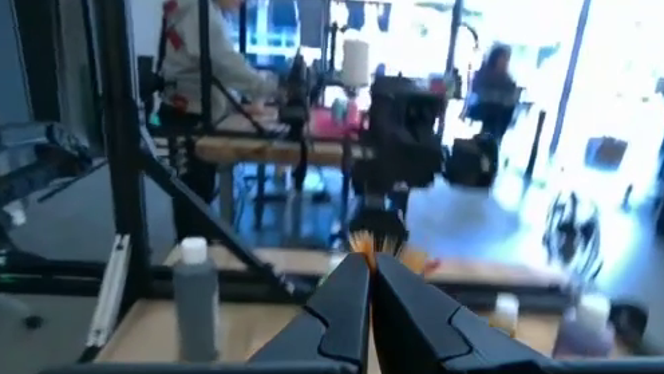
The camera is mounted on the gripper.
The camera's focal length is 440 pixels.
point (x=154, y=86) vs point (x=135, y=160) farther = point (x=154, y=86)
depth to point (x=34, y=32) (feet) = 10
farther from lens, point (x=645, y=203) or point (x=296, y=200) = point (x=645, y=203)
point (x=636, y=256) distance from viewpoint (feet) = 9
